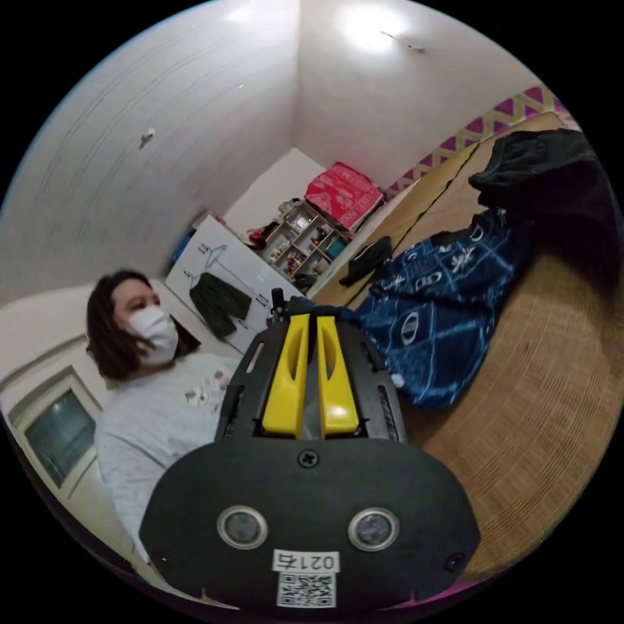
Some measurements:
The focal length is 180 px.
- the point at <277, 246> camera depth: 3.2 m
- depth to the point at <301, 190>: 3.0 m
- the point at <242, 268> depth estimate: 2.6 m
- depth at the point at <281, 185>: 3.0 m
